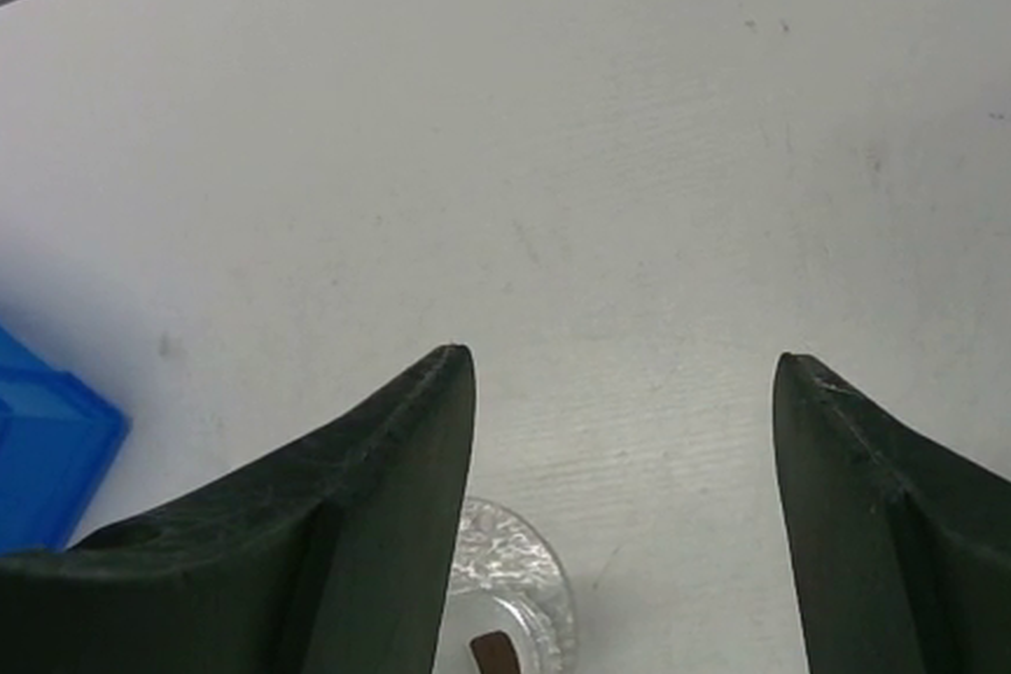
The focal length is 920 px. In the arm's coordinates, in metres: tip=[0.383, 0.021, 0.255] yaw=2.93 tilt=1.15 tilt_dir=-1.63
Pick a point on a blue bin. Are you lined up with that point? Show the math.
Blue bin: pixel (5, 444)
Spot straight below the gripper: (818, 446)
Gap right in the picture ≈ -0.374 m
Gap up in the picture ≈ -0.001 m
Picture right, in the arm's axes = (cos(yaw), sin(yaw)) = (cos(2.93), sin(2.93)) = (-0.978, 0.210)
Picture up, in the arm's axes = (-sin(yaw), cos(yaw)) = (-0.210, -0.978)
Move = gap right × picture right + gap up × picture up = -0.374 × (-0.978, 0.210) + (-0.001) × (-0.210, -0.978) = (0.366, -0.078) m
Target = tip + move = (0.383, 0.021) + (0.366, -0.078) = (0.749, -0.057) m
Length of the move = √(0.366² + (-0.078)²) = 0.374 m
Lined up (within 0.02 m)? 0.374 ≥ 0.02, so no
